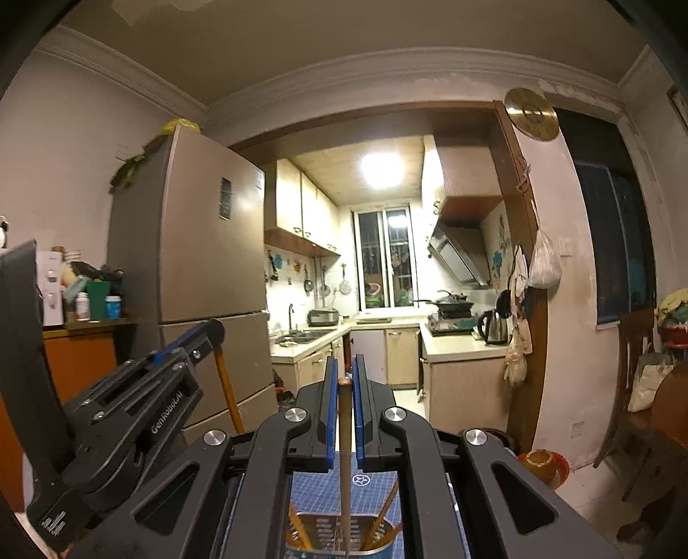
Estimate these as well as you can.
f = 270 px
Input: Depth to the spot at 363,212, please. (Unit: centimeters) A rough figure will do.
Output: 349 centimeters.
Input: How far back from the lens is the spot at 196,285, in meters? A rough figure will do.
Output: Estimated at 0.81 meters.
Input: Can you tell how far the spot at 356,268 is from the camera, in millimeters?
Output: Roughly 3530 millimeters from the viewpoint.
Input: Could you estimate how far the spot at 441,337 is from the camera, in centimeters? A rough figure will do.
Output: Roughly 184 centimeters from the viewpoint.
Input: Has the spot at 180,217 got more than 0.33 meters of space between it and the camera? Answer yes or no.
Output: Yes.
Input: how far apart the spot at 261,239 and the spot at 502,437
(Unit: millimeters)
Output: My estimate is 1699 millimeters.
